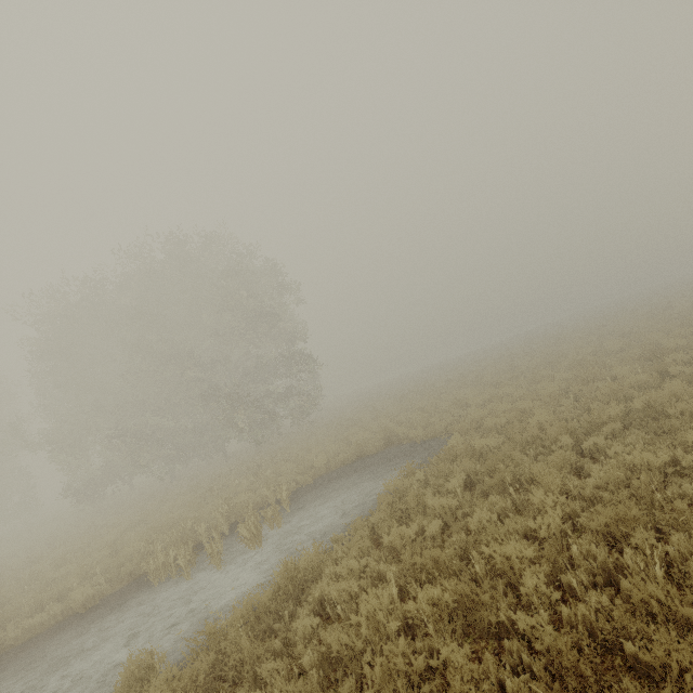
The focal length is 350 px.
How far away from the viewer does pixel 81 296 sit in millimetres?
23047

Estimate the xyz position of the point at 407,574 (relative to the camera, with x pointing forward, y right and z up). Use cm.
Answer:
(506, 89, -333)

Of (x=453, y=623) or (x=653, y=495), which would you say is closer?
(x=453, y=623)

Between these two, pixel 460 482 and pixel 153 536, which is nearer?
pixel 460 482

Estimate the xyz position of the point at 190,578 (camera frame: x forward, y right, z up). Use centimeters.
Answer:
(871, -393, -584)

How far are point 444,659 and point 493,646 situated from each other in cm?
79

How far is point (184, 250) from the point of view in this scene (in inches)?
947

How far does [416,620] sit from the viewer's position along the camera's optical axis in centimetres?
423

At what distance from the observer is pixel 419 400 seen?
69.3ft

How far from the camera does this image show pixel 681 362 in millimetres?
9750

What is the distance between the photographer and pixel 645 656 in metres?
2.86

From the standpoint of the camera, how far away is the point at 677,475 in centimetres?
573

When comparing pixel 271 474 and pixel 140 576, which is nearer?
pixel 140 576

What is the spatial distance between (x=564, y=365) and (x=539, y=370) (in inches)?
67.5

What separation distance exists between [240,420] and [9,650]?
43.0 ft

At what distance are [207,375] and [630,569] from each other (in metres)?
22.0

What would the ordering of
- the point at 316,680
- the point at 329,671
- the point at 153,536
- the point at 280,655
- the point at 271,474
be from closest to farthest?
1. the point at 316,680
2. the point at 329,671
3. the point at 280,655
4. the point at 153,536
5. the point at 271,474

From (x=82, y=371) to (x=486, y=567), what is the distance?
97.0 feet

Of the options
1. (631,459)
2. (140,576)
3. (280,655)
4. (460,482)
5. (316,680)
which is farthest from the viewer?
(140,576)

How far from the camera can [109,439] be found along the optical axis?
2236 cm

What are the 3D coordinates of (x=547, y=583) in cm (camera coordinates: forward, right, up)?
(432, 250, -295)

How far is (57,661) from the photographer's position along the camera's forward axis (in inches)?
282

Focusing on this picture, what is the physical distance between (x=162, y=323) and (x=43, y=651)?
1918cm
